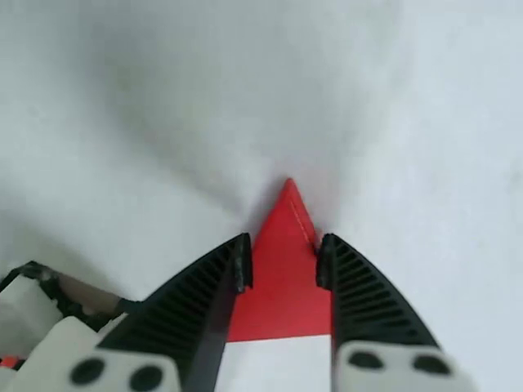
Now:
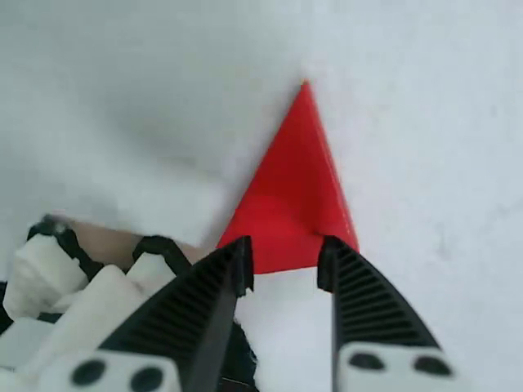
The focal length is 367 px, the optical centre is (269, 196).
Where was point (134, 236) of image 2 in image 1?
[119, 298]
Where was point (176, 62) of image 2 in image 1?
[197, 181]
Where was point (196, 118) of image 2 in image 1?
[205, 227]
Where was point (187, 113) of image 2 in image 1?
[198, 221]
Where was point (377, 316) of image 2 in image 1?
on the gripper
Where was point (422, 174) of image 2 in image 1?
hidden
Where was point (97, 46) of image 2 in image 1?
[120, 148]
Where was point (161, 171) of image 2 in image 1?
[159, 257]
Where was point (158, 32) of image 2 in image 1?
[185, 154]
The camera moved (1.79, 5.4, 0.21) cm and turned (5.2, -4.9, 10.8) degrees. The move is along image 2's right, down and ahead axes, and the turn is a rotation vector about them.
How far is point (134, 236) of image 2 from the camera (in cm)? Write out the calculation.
Match in image 1: (119, 298)
Lens distortion: small
Without the rotation = (119, 298) rotated by (-5.2, 4.9, -10.8) degrees = (175, 355)
Shift in y = 355 - 236 = 119 px
Pixels from centre = 355 - 196 = 159 px
Depth = (focal length * move down - pixels from centre * move ahead) / shift = (367 * 5.4 - 159 * 0.21) / 119 = (1981.8 - 33.39) / 119 = 1948.41 / 119 = 16.4 cm
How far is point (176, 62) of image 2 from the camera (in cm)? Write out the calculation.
Match in image 1: (197, 181)
Lens distortion: small
Without the rotation = (197, 181) rotated by (-5.2, 4.9, -10.8) degrees = (230, 225)
Shift in y = 225 - 62 = 163 px
Pixels from centre = 225 - 196 = 29 px
Depth = (focal length * move down - pixels from centre * move ahead) / shift = (367 * 5.4 - 29 * 0.21) / 163 = (1981.8 - 6.09) / 163 = 1975.71 / 163 = 12.1 cm
